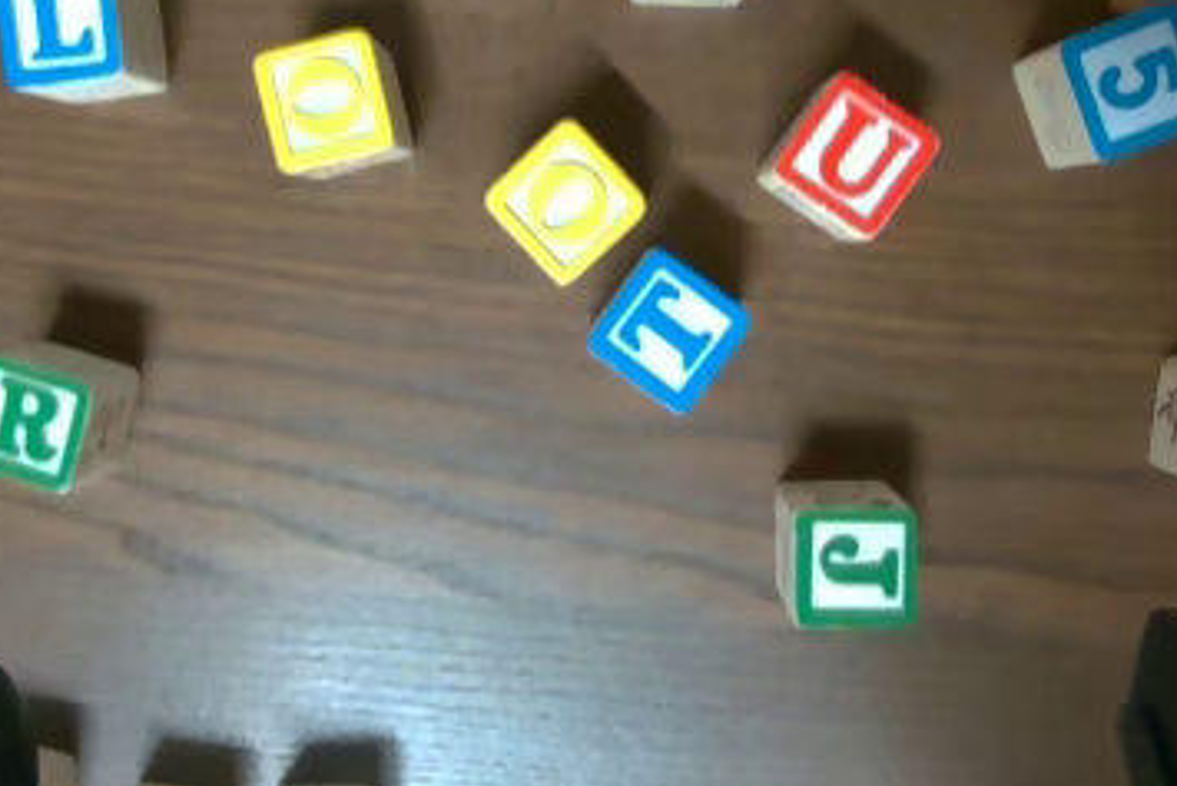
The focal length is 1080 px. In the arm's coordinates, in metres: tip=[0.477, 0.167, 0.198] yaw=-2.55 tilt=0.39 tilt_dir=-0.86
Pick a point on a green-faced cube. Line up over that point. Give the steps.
Green-faced cube: at (48, 432)
Spot straight below the gripper: (589, 438)
Error right in the image ≈ -0.138 m
Error up in the image ≈ 0.003 m
Image right, in the arm's axes = (cos(yaw), sin(yaw)) = (cos(-2.55), sin(-2.55)) = (-0.830, -0.558)
Image up, in the arm's axes = (-sin(yaw), cos(yaw)) = (0.558, -0.830)
Move = error right × image right + error up × image up = -0.138 × (-0.830, -0.558) + 0.003 × (0.558, -0.830) = (0.116, 0.075) m
Goal = tip + move = (0.477, 0.167) + (0.116, 0.075) = (0.593, 0.242) m
Distance to move = √(0.116² + 0.075²) = 0.138 m
Already lined up (within 0.02 m)? 0.138 ≥ 0.02, so no
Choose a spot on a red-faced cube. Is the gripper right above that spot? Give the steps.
Red-faced cube: at (843, 167)
Spot straight below the gripper: (589, 438)
Error right in the image ≈ 0.060 m
Error up in the image ≈ 0.070 m
Image right, in the arm's axes = (cos(yaw), sin(yaw)) = (cos(-2.55), sin(-2.55)) = (-0.830, -0.558)
Image up, in the arm's axes = (-sin(yaw), cos(yaw)) = (0.558, -0.830)
Move = error right × image right + error up × image up = 0.060 × (-0.830, -0.558) + 0.070 × (0.558, -0.830) = (-0.011, -0.092) m
Goal = tip + move = (0.477, 0.167) + (-0.011, -0.092) = (0.466, 0.075) m
Distance to move = √((-0.011)² + (-0.092)²) = 0.093 m
Lined up (within 0.02 m)? 0.093 ≥ 0.02, so no
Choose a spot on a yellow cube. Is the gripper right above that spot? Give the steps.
Yellow cube: at (565, 200)
Spot straight below the gripper: (589, 438)
Error right in the image ≈ -0.006 m
Error up in the image ≈ 0.062 m
Image right, in the arm's axes = (cos(yaw), sin(yaw)) = (cos(-2.55), sin(-2.55)) = (-0.830, -0.558)
Image up, in the arm's axes = (-sin(yaw), cos(yaw)) = (0.558, -0.830)
Move = error right × image right + error up × image up = -0.006 × (-0.830, -0.558) + 0.062 × (0.558, -0.830) = (0.040, -0.048) m
Goal = tip + move = (0.477, 0.167) + (0.040, -0.048) = (0.517, 0.119) m
Distance to move = √(0.040² + (-0.048)²) = 0.062 m
Lined up (within 0.02 m)? 0.062 ≥ 0.02, so no
